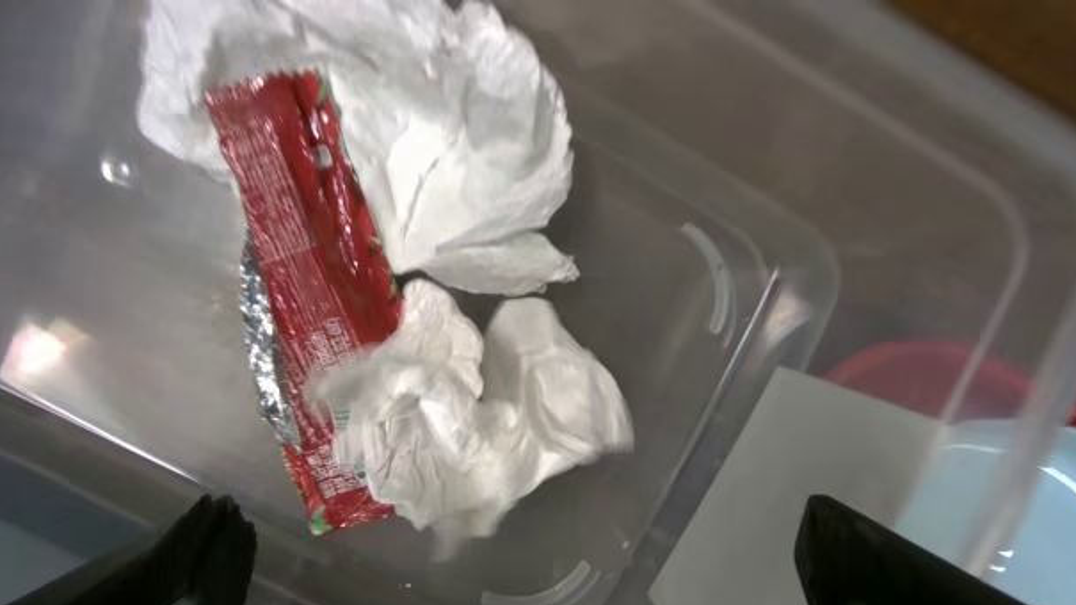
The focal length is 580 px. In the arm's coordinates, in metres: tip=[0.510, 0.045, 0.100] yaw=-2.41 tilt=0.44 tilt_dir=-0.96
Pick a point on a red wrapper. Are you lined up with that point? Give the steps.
Red wrapper: at (324, 269)
Spot straight below the gripper: (508, 436)
Error right in the image ≈ -0.053 m
Error up in the image ≈ 0.047 m
Image right, in the arm's axes = (cos(yaw), sin(yaw)) = (cos(-2.41), sin(-2.41)) = (-0.744, -0.668)
Image up, in the arm's axes = (-sin(yaw), cos(yaw)) = (0.668, -0.744)
Move = error right × image right + error up × image up = -0.053 × (-0.744, -0.668) + 0.047 × (0.668, -0.744) = (0.071, 0.000) m
Target = tip + move = (0.510, 0.045) + (0.071, 0.000) = (0.581, 0.045) m
Length of the move = √(0.071² + 0.000²) = 0.071 m
Lined up (within 0.02 m)? 0.071 ≥ 0.02, so no
